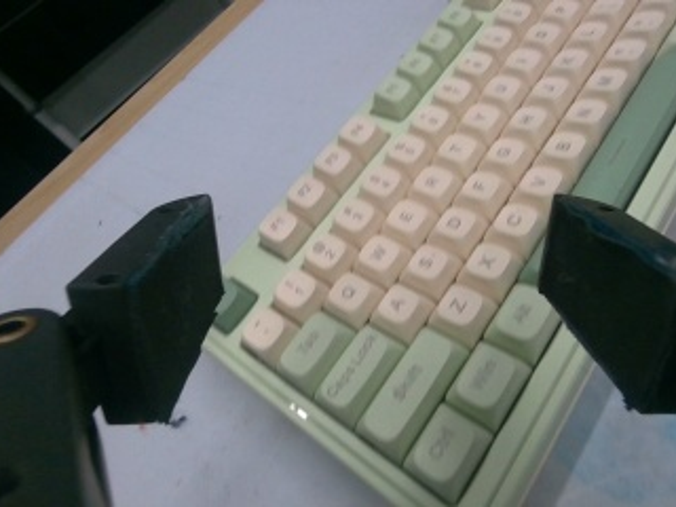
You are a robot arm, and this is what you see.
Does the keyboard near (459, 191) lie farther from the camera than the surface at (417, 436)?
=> Yep.
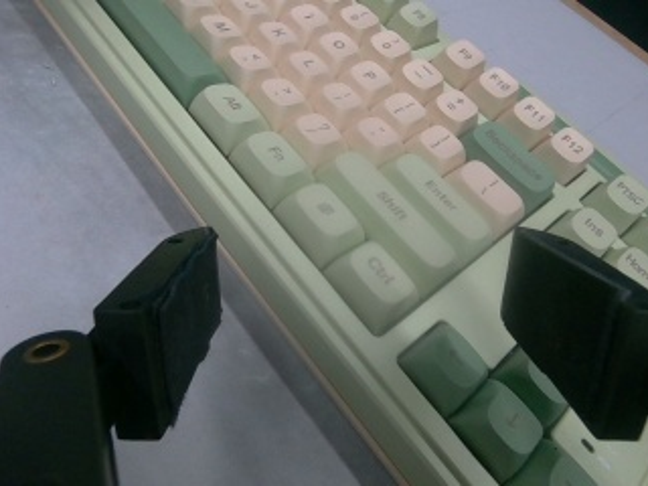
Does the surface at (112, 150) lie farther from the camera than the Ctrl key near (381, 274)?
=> Yep.
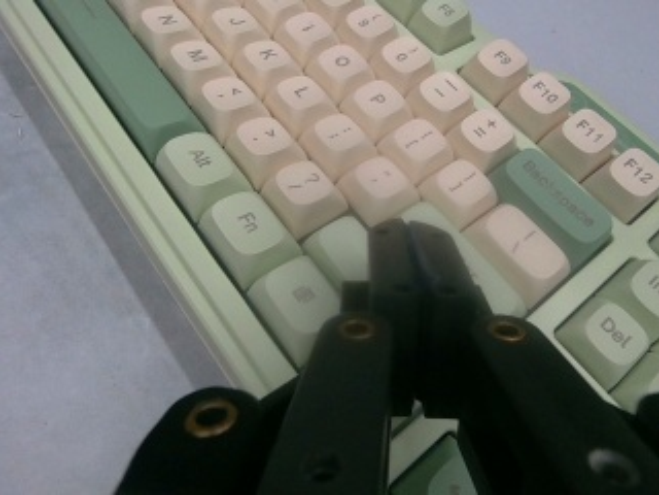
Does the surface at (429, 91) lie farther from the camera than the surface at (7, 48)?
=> Nope.
